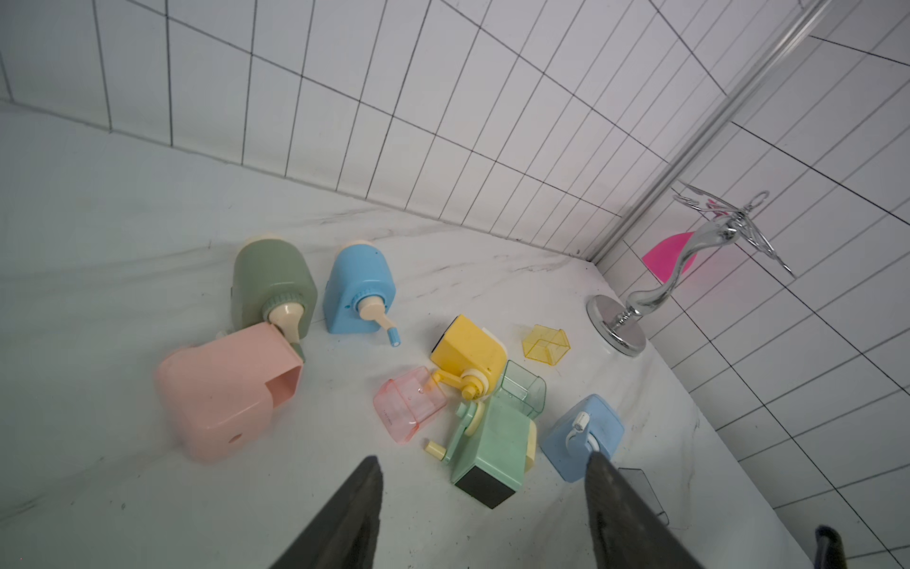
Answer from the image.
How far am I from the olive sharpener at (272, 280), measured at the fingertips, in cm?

roughly 24.3cm

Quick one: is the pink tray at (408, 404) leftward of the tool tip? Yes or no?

yes

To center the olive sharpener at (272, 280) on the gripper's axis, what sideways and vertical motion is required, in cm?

Move 16.5cm left and 2.8cm down.

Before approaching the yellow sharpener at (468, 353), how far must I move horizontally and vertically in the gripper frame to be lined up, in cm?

Shift 0.2cm left and 14.5cm down.

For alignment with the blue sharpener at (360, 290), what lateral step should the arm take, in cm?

Looks like 11.0cm left.

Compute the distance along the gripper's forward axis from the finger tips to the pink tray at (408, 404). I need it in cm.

17.0cm along the approach axis.

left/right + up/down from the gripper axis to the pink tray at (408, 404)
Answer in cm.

It's 6.2cm left and 15.2cm down.

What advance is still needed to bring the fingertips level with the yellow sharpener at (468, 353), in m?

Looks like 0.236m.

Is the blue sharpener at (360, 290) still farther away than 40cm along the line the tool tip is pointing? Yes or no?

no

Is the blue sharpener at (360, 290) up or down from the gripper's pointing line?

Move the gripper down.

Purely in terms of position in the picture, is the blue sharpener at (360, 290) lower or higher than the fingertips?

The blue sharpener at (360, 290) is higher in the picture.

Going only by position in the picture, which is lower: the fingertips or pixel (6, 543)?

In the picture, pixel (6, 543) appears lower than the fingertips.

